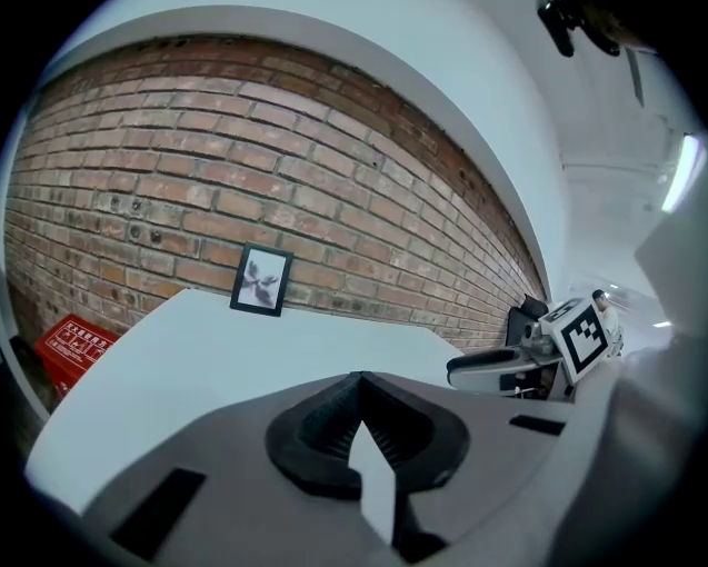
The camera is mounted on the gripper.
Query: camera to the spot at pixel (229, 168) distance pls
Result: 11.1 inches
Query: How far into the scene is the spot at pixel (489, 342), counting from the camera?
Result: 40.4 inches
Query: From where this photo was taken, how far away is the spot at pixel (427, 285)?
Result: 23.0 inches
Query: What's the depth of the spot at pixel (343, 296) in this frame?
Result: 18.6 inches
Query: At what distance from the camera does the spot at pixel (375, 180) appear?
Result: 16.2 inches
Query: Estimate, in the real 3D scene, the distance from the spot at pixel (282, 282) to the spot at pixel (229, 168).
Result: 11.5 inches
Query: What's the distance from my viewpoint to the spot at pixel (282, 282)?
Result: 14.3 inches
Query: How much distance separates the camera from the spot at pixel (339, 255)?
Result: 17.1 inches
